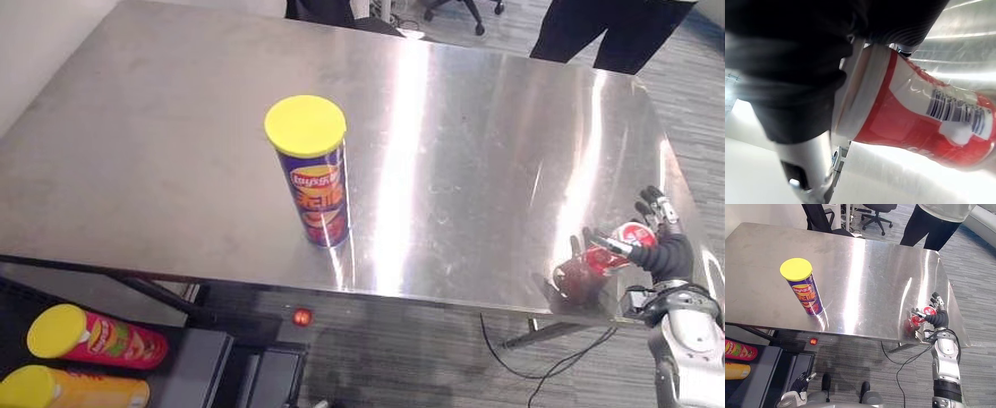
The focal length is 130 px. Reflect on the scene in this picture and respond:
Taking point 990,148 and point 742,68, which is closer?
point 742,68

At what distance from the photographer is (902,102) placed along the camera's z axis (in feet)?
0.284

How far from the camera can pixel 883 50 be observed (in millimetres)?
82

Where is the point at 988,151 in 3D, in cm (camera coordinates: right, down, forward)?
(9.9, 3.3, 9.5)

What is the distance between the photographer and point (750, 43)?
0.041 m

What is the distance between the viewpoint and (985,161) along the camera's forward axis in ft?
0.328

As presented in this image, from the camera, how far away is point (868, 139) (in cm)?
9.4

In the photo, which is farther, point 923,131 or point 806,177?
point 923,131

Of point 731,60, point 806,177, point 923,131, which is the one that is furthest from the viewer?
point 923,131

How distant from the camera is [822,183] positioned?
0.247 feet

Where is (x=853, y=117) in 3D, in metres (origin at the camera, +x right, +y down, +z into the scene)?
(-0.002, 0.007, 0.086)

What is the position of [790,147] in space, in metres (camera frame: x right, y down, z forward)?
(-0.033, 0.019, 0.062)

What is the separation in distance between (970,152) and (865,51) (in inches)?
4.23

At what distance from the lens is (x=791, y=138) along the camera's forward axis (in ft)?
0.198

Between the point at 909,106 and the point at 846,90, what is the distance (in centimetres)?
4.4

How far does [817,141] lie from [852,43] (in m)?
0.055

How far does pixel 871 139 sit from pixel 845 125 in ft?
0.075

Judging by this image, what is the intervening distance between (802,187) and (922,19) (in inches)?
4.39

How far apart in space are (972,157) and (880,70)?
0.327 ft

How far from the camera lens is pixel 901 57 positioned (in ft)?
0.282

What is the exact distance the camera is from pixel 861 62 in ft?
0.259

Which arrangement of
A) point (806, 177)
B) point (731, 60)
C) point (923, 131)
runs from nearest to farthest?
point (731, 60) < point (806, 177) < point (923, 131)

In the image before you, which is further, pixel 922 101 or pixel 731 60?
pixel 922 101
